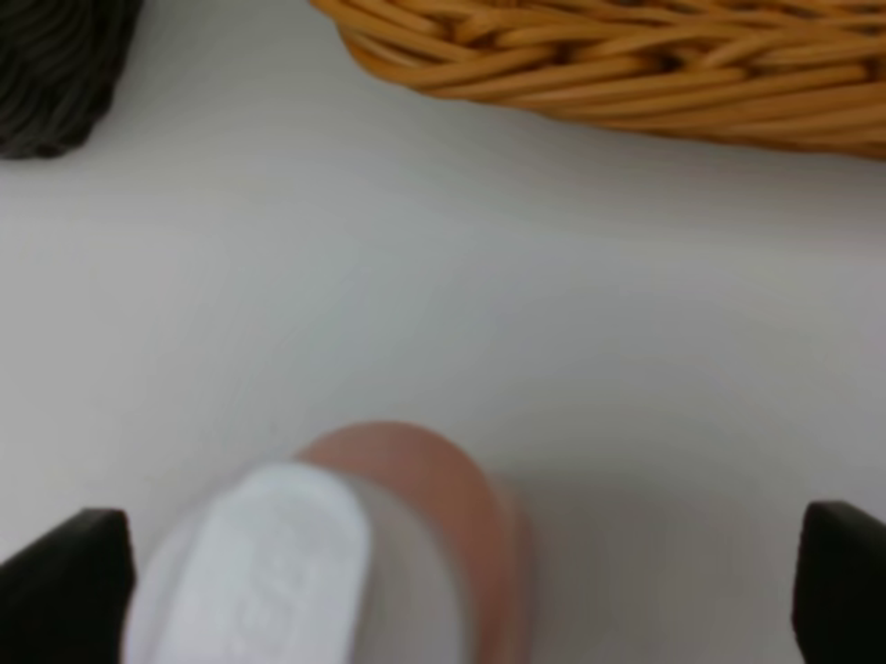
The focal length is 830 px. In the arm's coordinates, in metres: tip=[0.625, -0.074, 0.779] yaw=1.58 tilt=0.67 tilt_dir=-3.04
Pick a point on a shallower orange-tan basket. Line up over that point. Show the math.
Shallower orange-tan basket: at (770, 72)
Where the gripper would land: (485, 557)
Gap right in the picture ≈ 0.044 m
Gap up in the picture ≈ 0.066 m
Picture right, in the arm's axes = (cos(yaw), sin(yaw)) = (cos(1.58), sin(1.58)) = (-0.009, 1.000)
Picture up, in the arm's axes = (-sin(yaw), cos(yaw)) = (-1.000, -0.009)
Move = gap right × picture right + gap up × picture up = 0.044 × (-0.009, 1.000) + 0.066 × (-1.000, -0.009) = (-0.066, 0.043) m
New position = tip + move = (0.625, -0.074) + (-0.066, 0.043) = (0.559, -0.031) m
Length of the move = √((-0.066)² + 0.043²) = 0.079 m
Lined up before the move (within 0.02 m)? 0.079 ≥ 0.02, so no
